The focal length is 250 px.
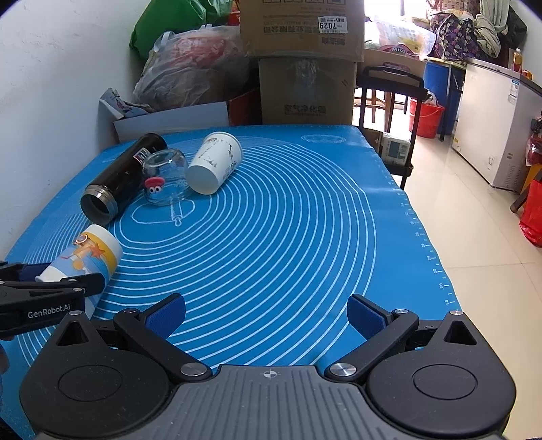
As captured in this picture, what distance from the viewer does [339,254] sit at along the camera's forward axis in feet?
0.812

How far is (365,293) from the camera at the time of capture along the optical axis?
0.211 m

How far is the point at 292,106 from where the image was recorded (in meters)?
0.578

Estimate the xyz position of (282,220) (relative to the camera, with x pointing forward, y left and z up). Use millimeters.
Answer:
(291, -12, 20)

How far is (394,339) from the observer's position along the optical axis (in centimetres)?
7.0

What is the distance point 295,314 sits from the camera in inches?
7.89

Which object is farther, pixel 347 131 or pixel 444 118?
pixel 444 118

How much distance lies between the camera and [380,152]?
0.664 meters

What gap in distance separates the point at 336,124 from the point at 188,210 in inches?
18.14

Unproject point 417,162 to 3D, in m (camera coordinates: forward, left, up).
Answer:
(1.429, -0.964, 0.496)

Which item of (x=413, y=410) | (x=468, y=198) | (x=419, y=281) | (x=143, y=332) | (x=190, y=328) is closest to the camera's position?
(x=413, y=410)

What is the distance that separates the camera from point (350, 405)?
0.044m

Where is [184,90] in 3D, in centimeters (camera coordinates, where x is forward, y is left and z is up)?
(54.4, 22.5, 37.7)

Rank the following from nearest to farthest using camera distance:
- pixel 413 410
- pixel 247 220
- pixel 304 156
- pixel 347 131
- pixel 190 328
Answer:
pixel 413 410, pixel 190 328, pixel 247 220, pixel 304 156, pixel 347 131

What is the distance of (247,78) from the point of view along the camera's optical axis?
631 mm

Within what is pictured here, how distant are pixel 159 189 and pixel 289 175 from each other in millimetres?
188

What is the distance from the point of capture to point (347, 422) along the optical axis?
0.039 meters

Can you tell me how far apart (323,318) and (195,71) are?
641mm

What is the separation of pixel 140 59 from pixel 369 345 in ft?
3.320

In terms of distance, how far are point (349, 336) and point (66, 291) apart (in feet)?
0.675

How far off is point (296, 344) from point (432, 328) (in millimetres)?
119

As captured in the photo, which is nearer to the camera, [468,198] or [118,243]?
[118,243]
